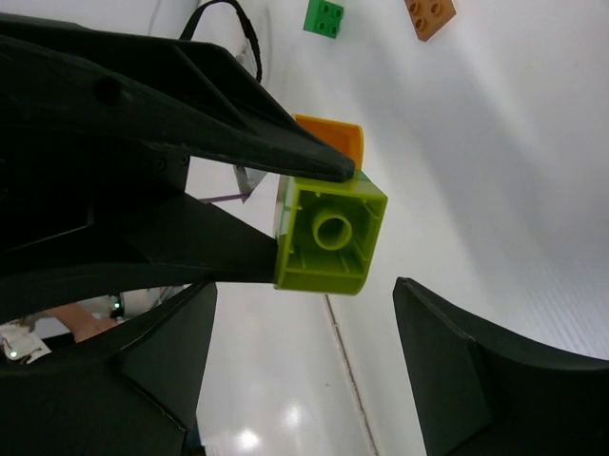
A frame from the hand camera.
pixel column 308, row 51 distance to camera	44 centimeters
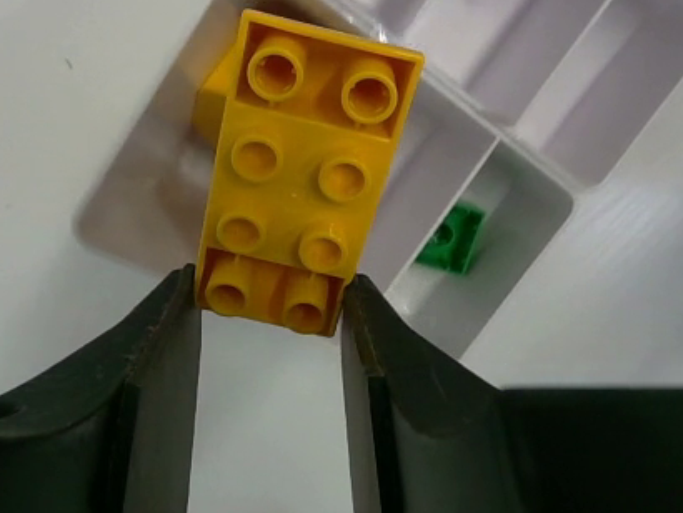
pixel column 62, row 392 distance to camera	8 centimeters
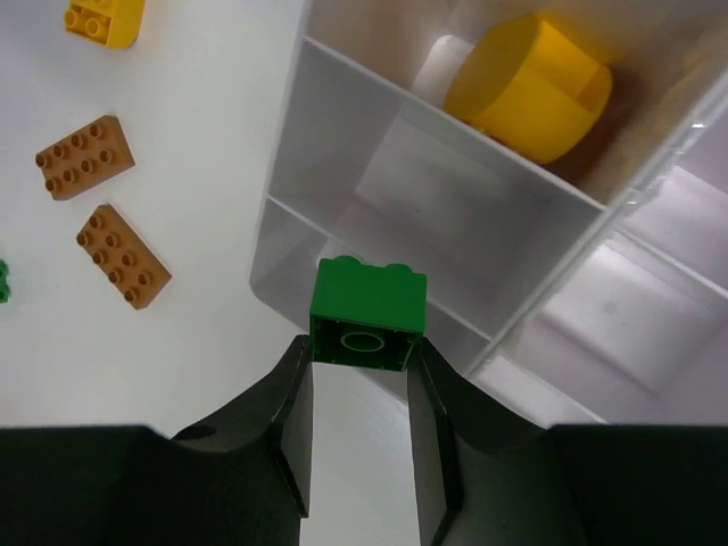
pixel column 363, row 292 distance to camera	12 centimeters
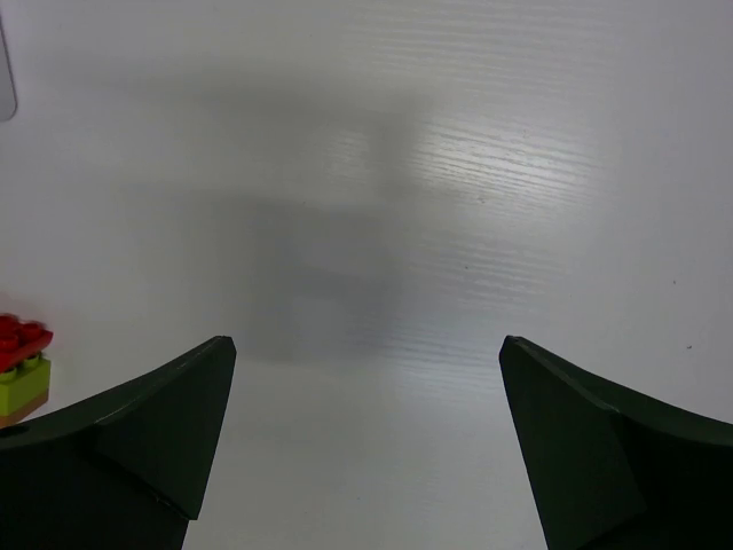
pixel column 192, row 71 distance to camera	22 centimeters
